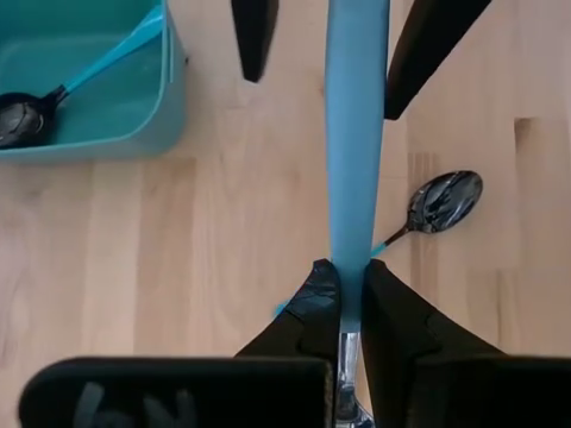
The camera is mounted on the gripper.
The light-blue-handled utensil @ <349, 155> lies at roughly 0.092 meters from the camera.
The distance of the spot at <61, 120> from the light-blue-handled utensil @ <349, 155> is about 0.353 meters.
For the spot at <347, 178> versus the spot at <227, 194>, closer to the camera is the spot at <347, 178>.
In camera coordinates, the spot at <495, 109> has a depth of 0.328 meters.
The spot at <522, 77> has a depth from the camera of 0.330 meters.
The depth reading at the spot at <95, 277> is 0.343 meters.
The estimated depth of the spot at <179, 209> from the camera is 0.344 meters.
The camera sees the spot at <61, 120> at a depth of 0.360 meters.
